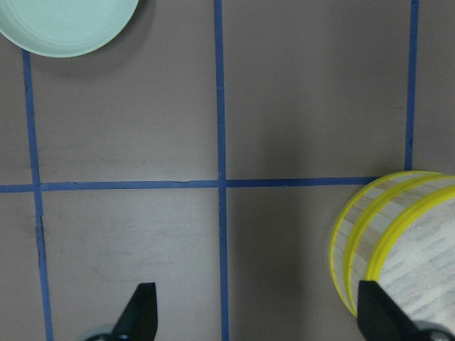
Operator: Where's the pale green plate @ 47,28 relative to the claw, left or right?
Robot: Left.
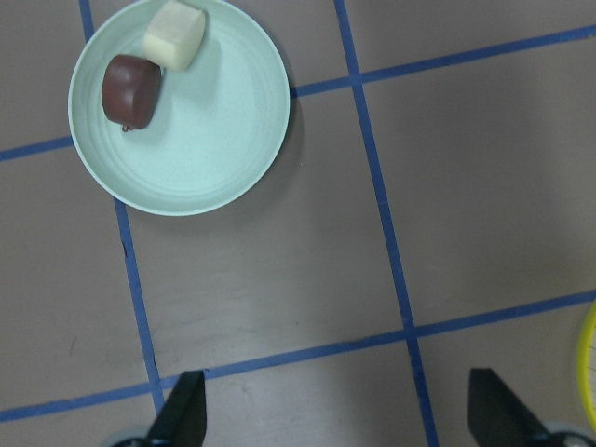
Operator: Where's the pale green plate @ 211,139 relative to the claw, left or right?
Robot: Left.
